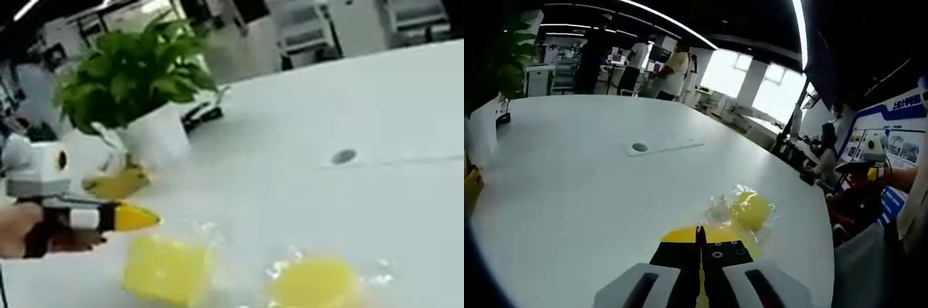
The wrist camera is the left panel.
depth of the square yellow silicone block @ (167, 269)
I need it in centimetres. 40.7 cm.
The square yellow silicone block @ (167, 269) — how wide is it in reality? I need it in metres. 0.068 m.
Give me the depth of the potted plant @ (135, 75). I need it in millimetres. 769 mm.
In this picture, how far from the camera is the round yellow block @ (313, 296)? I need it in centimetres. 33.1 cm.
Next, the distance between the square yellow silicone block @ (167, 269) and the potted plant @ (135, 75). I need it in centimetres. 49.6 cm.
